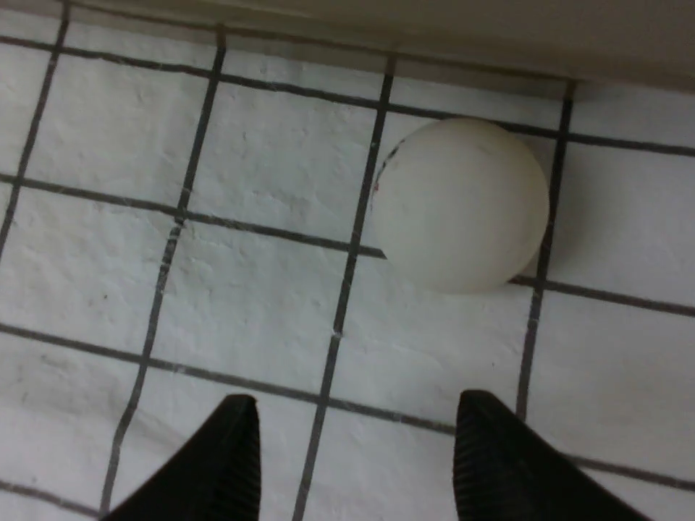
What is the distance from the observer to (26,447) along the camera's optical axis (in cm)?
16.8

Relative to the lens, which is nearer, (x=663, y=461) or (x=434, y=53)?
(x=434, y=53)

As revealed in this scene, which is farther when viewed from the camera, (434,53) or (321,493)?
(321,493)

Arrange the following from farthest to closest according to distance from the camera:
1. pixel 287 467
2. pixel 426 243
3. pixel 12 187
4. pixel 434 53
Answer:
1. pixel 12 187
2. pixel 287 467
3. pixel 426 243
4. pixel 434 53

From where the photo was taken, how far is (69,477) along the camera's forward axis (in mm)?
165

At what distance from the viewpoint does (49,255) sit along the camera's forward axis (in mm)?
178

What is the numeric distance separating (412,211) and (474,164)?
0.016 meters

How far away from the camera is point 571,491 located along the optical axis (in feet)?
0.268

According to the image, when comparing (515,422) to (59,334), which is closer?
(515,422)

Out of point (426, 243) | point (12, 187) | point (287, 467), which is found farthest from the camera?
point (12, 187)

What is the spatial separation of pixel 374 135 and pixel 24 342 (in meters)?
0.109

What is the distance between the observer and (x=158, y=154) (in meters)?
0.182

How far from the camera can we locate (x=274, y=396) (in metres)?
0.167

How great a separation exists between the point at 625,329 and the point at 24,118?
0.566 ft

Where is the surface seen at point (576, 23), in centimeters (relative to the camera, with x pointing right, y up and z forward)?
(3.0, 3.1, 8.8)

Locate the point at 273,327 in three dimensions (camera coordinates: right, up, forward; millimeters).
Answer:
(-19, -18, 170)

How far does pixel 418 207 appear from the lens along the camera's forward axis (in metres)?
0.141

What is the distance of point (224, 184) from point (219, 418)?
0.090 m

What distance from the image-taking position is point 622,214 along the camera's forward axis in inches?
6.74

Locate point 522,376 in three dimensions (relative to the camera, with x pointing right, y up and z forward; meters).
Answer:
(0.043, -0.029, 0.164)

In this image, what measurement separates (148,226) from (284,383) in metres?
0.057

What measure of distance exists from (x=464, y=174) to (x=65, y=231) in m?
0.110

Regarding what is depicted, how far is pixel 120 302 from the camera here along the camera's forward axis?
6.86 inches
